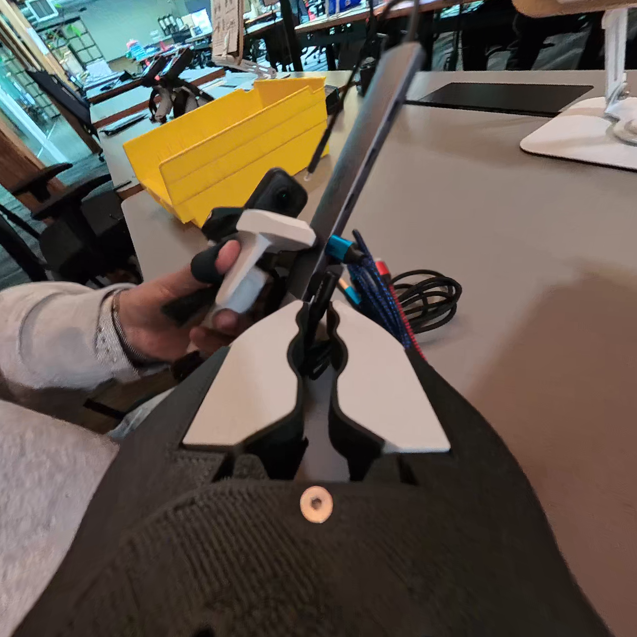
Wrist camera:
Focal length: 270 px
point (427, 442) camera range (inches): 2.6
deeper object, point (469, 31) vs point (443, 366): point (469, 31)
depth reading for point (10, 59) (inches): 159.3
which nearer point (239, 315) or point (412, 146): point (239, 315)
